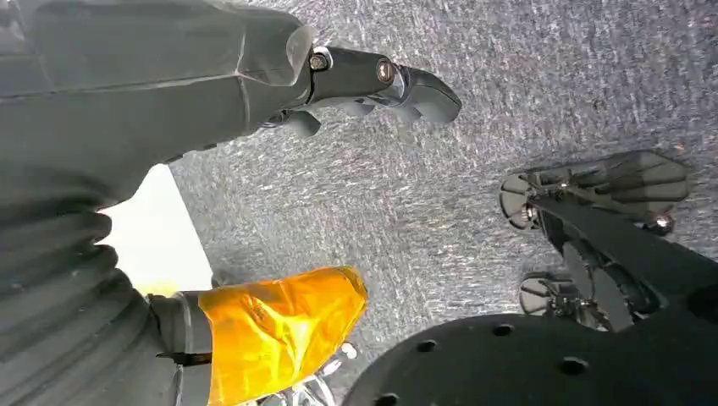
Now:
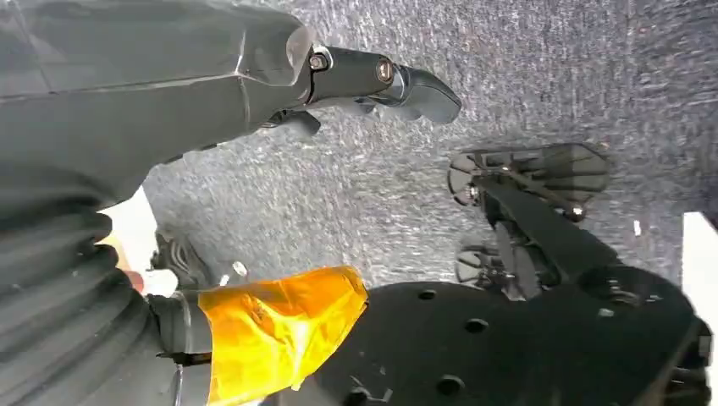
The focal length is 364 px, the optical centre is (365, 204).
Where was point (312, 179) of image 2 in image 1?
[358, 215]
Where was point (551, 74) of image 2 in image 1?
[603, 81]
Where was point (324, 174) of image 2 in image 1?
[370, 209]
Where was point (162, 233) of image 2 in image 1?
[217, 280]
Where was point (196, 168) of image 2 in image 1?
[246, 214]
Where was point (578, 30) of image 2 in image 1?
[628, 31]
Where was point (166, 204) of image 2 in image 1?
[220, 251]
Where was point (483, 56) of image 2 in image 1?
[524, 72]
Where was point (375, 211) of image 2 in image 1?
[426, 243]
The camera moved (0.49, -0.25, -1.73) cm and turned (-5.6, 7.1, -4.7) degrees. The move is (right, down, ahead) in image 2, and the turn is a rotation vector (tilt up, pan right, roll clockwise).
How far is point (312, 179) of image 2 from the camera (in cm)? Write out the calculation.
Same point in image 1: (358, 215)
Lens distortion: small
Without the rotation = (358, 215) rotated by (5.6, -7.1, 4.7) degrees = (313, 177)
Disparity in y = 177 − 179 = -2 px, too small to triangulate
Estimated depth ≈ 81.3 cm
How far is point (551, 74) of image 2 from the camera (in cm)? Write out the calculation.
Same point in image 1: (603, 81)
Lens distortion: small
Without the rotation = (603, 81) rotated by (5.6, -7.1, 4.7) degrees = (560, 68)
Disparity in x = 560 − 551 = 9 px, too small to triangulate
Estimated depth ≈ 52.0 cm
